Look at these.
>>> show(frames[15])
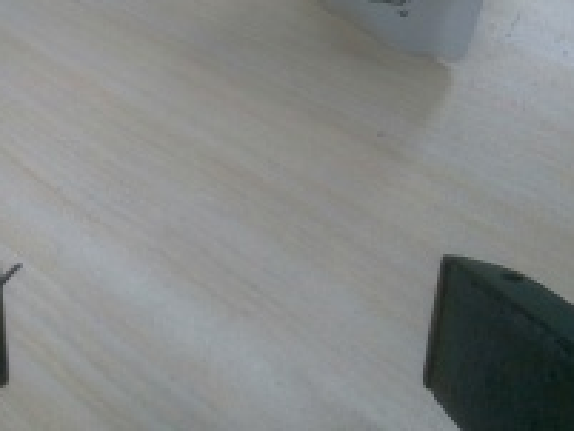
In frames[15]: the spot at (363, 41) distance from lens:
20.0 cm
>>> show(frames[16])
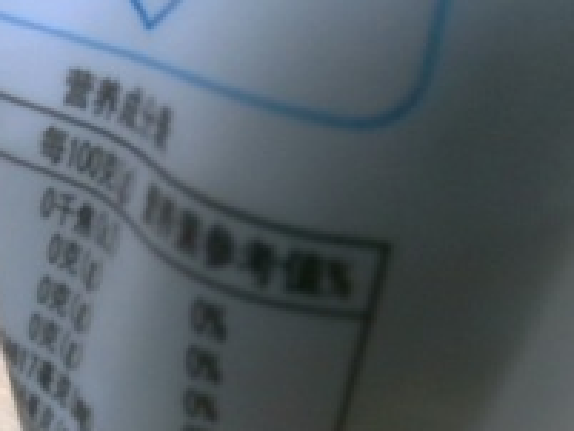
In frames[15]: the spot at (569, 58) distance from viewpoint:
19.5 cm
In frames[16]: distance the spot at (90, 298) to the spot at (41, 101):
1.4 cm
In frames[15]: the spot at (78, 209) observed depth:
15.9 cm
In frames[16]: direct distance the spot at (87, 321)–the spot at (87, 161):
1.1 cm
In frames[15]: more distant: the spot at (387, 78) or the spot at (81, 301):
the spot at (387, 78)
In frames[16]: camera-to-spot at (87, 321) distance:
4.2 cm
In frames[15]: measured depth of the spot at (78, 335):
13.7 cm
